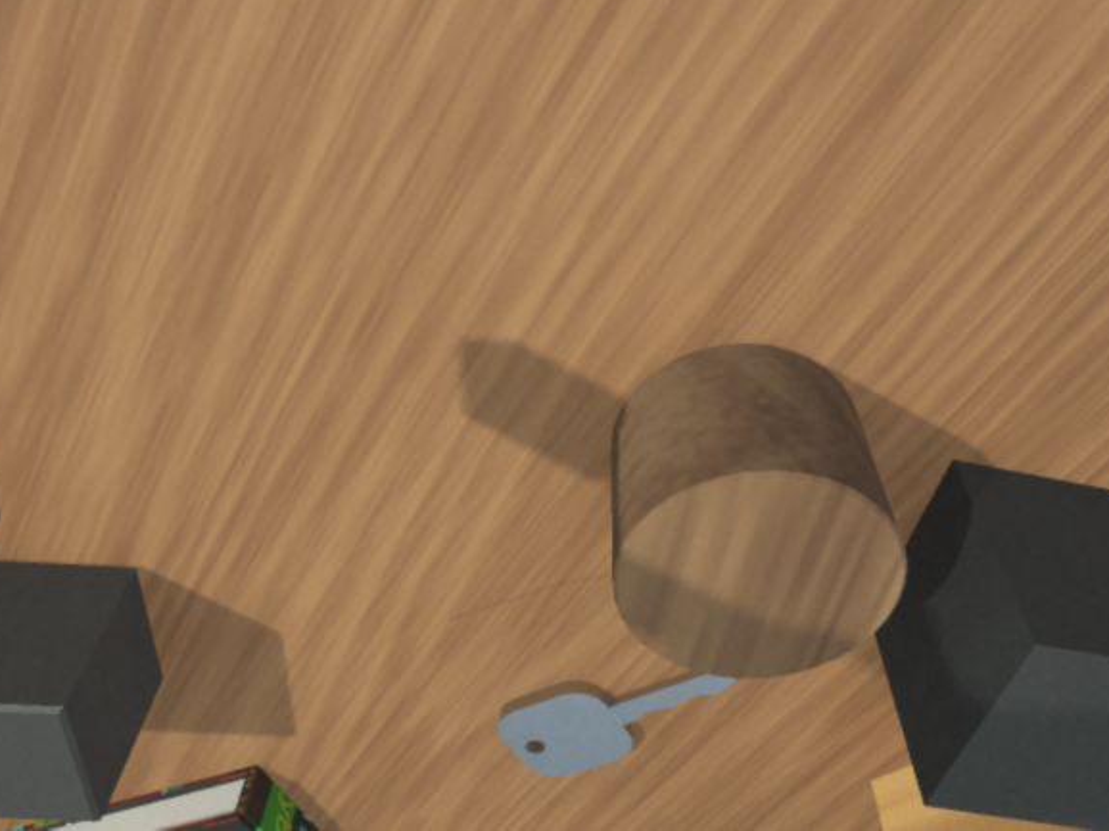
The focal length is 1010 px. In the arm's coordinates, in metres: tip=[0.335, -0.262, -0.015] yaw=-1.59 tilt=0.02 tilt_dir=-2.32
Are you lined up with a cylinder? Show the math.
Cylinder: pixel (749, 515)
Where the gripper would land: (593, 210)
Gap right in the picture ≈ 0.020 m
Gap up in the picture ≈ -0.028 m
Picture right, in the arm's axes = (cos(yaw), sin(yaw)) = (cos(-1.59), sin(-1.59)) = (-0.019, -1.000)
Picture up, in the arm's axes = (-sin(yaw), cos(yaw)) = (1.000, -0.019)
Move = gap right × picture right + gap up × picture up = 0.020 × (-0.019, -1.000) + (-0.028) × (1.000, -0.019) = (-0.028, -0.019) m
Target = tip + move = (0.335, -0.262) + (-0.028, -0.019) = (0.307, -0.281) m
Distance to move = √((-0.028)² + (-0.019)²) = 0.034 m
Lined up (within 0.02 m)? 0.034 ≥ 0.02, so no
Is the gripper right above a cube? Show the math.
Cube: pixel (29, 691)
Where the gripper would land: (593, 210)
Gap right in the picture ≈ -0.083 m
Gap up in the picture ≈ -0.067 m
Picture right, in the arm's axes = (cos(yaw), sin(yaw)) = (cos(-1.59), sin(-1.59)) = (-0.019, -1.000)
Picture up, in the arm's axes = (-sin(yaw), cos(yaw)) = (1.000, -0.019)
Move = gap right × picture right + gap up × picture up = -0.083 × (-0.019, -1.000) + (-0.067) × (1.000, -0.019) = (-0.065, 0.084) m
Target = tip + move = (0.335, -0.262) + (-0.065, 0.084) = (0.270, -0.178) m
Distance to move = √((-0.065)² + 0.084²) = 0.106 m
Lined up (within 0.02 m)? 0.106 ≥ 0.02, so no
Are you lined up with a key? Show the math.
Key: pixel (589, 720)
Where the gripper would land: (593, 210)
Gap right in the picture ≈ 0.000 m
Gap up in the picture ≈ -0.104 m
Picture right, in the arm's axes = (cos(yaw), sin(yaw)) = (cos(-1.59), sin(-1.59)) = (-0.019, -1.000)
Picture up, in the arm's axes = (-sin(yaw), cos(yaw)) = (1.000, -0.019)
Move = gap right × picture right + gap up × picture up = 0.000 × (-0.019, -1.000) + (-0.104) × (1.000, -0.019) = (-0.104, 0.002) m
Target = tip + move = (0.335, -0.262) + (-0.104, 0.002) = (0.231, -0.260) m
Distance to move = √((-0.104)² + 0.002²) = 0.104 m
Lined up (within 0.02 m)? 0.104 ≥ 0.02, so no
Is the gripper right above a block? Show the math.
Block: pixel (1061, 655)
Where the gripper would land: (593, 210)
Gap right in the picture ≈ 0.060 m
Gap up in the picture ≈ -0.045 m
Picture right, in the arm's axes = (cos(yaw), sin(yaw)) = (cos(-1.59), sin(-1.59)) = (-0.019, -1.000)
Picture up, in the arm's axes = (-sin(yaw), cos(yaw)) = (1.000, -0.019)
Move = gap right × picture right + gap up × picture up = 0.060 × (-0.019, -1.000) + (-0.045) × (1.000, -0.019) = (-0.046, -0.059) m
Target = tip + move = (0.335, -0.262) + (-0.046, -0.059) = (0.289, -0.321) m
Distance to move = √((-0.046)² + (-0.059)²) = 0.075 m
Lined up (within 0.02 m)? 0.075 ≥ 0.02, so no
